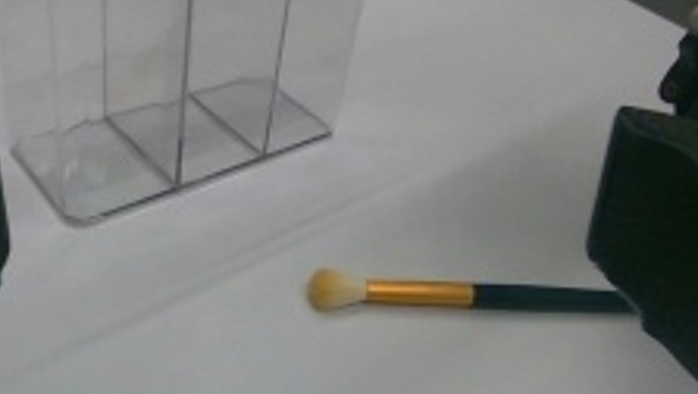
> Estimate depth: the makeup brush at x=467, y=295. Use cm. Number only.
23
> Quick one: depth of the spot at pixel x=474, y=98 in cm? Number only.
36
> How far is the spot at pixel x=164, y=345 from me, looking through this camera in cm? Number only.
20
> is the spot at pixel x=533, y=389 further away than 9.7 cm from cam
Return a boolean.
True
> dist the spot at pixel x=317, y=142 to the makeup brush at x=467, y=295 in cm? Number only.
10
